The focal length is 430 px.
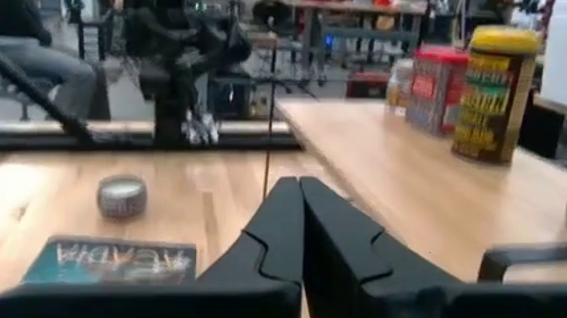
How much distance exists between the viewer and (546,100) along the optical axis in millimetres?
1214

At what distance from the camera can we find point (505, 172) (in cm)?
35.0

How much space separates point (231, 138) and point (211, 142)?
2.05 inches

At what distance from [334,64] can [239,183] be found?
4780 mm

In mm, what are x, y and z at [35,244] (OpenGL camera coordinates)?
(-267, -92, -456)

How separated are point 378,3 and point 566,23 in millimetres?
3652

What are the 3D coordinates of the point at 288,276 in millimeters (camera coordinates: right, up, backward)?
(1, -17, -63)

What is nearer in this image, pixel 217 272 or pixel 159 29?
pixel 217 272

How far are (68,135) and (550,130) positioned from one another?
3213mm

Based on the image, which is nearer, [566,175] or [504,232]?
[504,232]

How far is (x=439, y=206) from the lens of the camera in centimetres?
28.7

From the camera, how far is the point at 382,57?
199.25 inches

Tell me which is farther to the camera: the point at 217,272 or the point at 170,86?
the point at 170,86

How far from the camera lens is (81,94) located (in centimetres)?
238.6

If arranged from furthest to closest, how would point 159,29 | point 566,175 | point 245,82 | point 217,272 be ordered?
1. point 245,82
2. point 159,29
3. point 566,175
4. point 217,272

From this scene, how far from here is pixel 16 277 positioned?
15.87 inches

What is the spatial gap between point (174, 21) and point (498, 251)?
0.522 metres

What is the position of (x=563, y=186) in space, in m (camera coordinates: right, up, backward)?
(0.207, -0.019, -0.334)

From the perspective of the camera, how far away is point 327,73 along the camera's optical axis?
5.130 meters

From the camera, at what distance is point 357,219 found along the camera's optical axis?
0.278 feet

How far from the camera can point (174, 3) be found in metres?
0.578

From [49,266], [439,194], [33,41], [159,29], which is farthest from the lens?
[33,41]

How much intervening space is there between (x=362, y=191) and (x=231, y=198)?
12.81 inches
